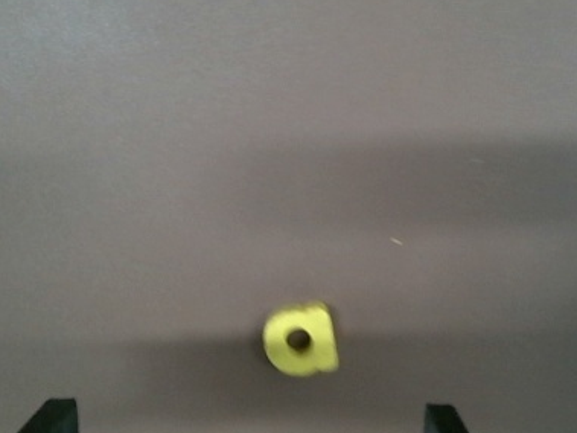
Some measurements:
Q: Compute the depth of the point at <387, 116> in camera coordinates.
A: Looks like 20.3 centimetres.
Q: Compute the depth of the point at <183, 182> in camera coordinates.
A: Looks like 21.2 centimetres.
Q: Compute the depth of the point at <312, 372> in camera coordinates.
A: Looks like 22.4 centimetres.
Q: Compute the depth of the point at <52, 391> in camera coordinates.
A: Looks like 23.1 centimetres.
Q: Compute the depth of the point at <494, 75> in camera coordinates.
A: Looks like 19.9 centimetres.
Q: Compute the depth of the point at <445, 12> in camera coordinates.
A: Looks like 19.5 centimetres.
